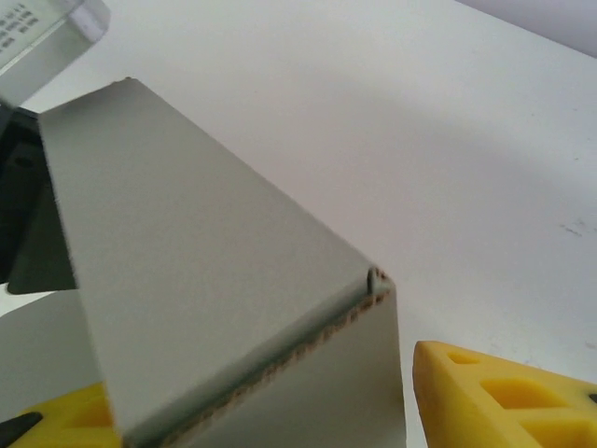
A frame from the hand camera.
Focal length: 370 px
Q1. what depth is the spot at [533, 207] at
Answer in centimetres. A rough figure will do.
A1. about 29 centimetres

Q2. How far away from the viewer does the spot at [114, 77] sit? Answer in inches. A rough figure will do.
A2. about 17 inches

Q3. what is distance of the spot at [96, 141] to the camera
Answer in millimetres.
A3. about 109 millimetres

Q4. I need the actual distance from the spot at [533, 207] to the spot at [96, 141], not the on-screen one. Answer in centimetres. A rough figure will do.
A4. about 30 centimetres

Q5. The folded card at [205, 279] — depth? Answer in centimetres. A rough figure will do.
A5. about 6 centimetres

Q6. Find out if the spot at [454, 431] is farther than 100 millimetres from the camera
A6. no

